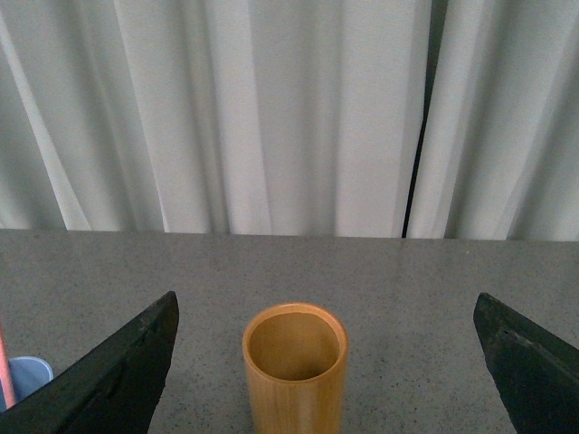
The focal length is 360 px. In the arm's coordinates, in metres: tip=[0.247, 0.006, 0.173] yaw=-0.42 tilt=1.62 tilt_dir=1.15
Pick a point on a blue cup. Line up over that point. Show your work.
Blue cup: at (26, 374)
Going straight down, the gripper lands: below the picture
Offset right in the picture ≈ -0.232 m
Offset up in the picture ≈ 0.127 m
Picture right, in the arm's axes = (cos(yaw), sin(yaw)) = (cos(-0.42), sin(-0.42)) = (0.913, -0.408)
Picture up, in the arm's axes = (-sin(yaw), cos(yaw)) = (0.408, 0.913)
Move = offset right × picture right + offset up × picture up = -0.232 × (0.913, -0.408) + 0.127 × (0.408, 0.913) = (-0.160, 0.211) m
Goal = tip + move = (0.247, 0.006) + (-0.160, 0.211) = (0.087, 0.217) m
Distance to move = √((-0.160)² + 0.211²) = 0.265 m
Lined up to begin with (within 0.02 m)? 0.265 ≥ 0.02, so no
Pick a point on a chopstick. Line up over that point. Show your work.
Chopstick: at (4, 366)
Going straight down, the gripper lands: below the picture
Offset right in the picture ≈ -0.235 m
Offset up in the picture ≈ 0.119 m
Picture right, in the arm's axes = (cos(yaw), sin(yaw)) = (cos(-0.42), sin(-0.42)) = (0.913, -0.408)
Picture up, in the arm's axes = (-sin(yaw), cos(yaw)) = (0.408, 0.913)
Move = offset right × picture right + offset up × picture up = -0.235 × (0.913, -0.408) + 0.119 × (0.408, 0.913) = (-0.166, 0.205) m
Goal = tip + move = (0.247, 0.006) + (-0.166, 0.205) = (0.081, 0.211) m
Distance to move = √((-0.166)² + 0.205²) = 0.264 m
Lined up to begin with (within 0.02 m)? 0.264 ≥ 0.02, so no
